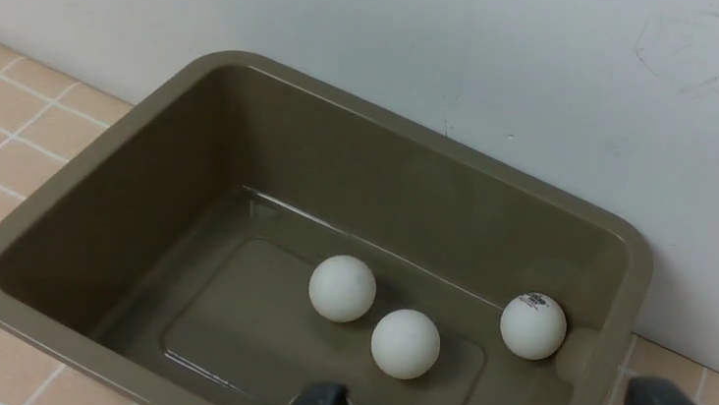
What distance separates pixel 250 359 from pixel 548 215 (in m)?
0.192

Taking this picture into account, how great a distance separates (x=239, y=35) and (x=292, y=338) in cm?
19.2

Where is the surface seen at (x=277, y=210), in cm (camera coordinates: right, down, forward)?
(-5.4, 0.6, 60.5)

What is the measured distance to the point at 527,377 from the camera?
53.2 centimetres

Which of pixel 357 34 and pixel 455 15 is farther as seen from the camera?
pixel 357 34

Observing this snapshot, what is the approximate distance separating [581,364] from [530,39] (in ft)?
0.587

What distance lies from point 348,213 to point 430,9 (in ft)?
0.523

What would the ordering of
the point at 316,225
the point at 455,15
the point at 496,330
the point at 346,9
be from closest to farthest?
the point at 455,15
the point at 346,9
the point at 496,330
the point at 316,225

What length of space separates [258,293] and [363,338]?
71 millimetres

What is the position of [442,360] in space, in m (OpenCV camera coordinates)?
(0.050, 0.096, 0.537)

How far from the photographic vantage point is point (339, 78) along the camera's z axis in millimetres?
554

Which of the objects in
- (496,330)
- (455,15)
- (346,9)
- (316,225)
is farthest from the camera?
(316,225)

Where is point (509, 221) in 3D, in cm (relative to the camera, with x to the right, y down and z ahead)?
(9.0, 1.1, 52.9)

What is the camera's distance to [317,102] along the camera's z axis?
54.9 centimetres

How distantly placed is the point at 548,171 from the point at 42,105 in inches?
14.17

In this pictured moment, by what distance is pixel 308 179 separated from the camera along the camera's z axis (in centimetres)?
58.8

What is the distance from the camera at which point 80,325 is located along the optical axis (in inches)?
20.49

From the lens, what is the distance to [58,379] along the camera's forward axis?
0.512 metres

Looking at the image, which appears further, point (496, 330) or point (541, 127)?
point (496, 330)

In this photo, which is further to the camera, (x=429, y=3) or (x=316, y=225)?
(x=316, y=225)

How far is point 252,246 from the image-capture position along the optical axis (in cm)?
58.2

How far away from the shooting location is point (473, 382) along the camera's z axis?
1.732ft

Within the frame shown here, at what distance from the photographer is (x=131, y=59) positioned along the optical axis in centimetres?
63.8
